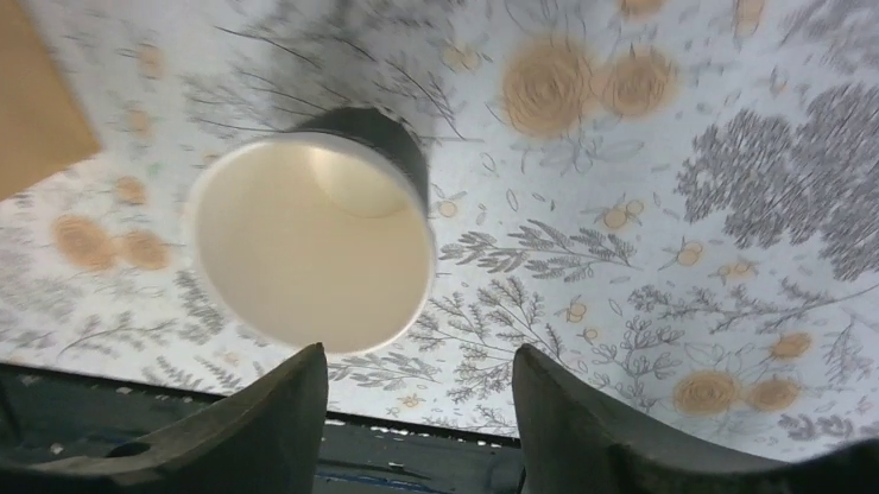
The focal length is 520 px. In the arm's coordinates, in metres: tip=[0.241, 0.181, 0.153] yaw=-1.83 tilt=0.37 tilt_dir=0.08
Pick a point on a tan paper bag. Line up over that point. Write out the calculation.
Tan paper bag: at (2, 131)
Spot straight below the gripper: (433, 290)
Offset right in the picture ≈ -0.201 m
Offset up in the picture ≈ 0.040 m
Picture right, in the arm's axes = (cos(yaw), sin(yaw)) = (cos(-1.83), sin(-1.83)) = (-0.256, -0.967)
Picture up, in the arm's axes = (-sin(yaw), cos(yaw)) = (0.967, -0.256)
Move = offset right × picture right + offset up × picture up = -0.201 × (-0.256, -0.967) + 0.040 × (0.967, -0.256) = (0.090, 0.184) m
Goal = tip + move = (0.241, 0.181) + (0.090, 0.184) = (0.331, 0.365) m
Length of the move = √(0.090² + 0.184²) = 0.205 m
Lined up before moving (within 0.02 m)? 0.205 ≥ 0.02, so no
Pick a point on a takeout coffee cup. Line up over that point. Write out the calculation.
Takeout coffee cup: at (296, 284)
Spot straight below the gripper: (433, 290)
Offset right in the picture ≈ -0.061 m
Offset up in the picture ≈ -0.016 m
Picture right, in the arm's axes = (cos(yaw), sin(yaw)) = (cos(-1.83), sin(-1.83)) = (-0.256, -0.967)
Picture up, in the arm's axes = (-sin(yaw), cos(yaw)) = (0.967, -0.256)
Move = offset right × picture right + offset up × picture up = -0.061 × (-0.256, -0.967) + (-0.016) × (0.967, -0.256) = (0.000, 0.063) m
Goal = tip + move = (0.241, 0.181) + (0.000, 0.063) = (0.241, 0.244) m
Length of the move = √(0.000² + 0.063²) = 0.063 m
Lined up before moving (within 0.02 m)? 0.063 ≥ 0.02, so no
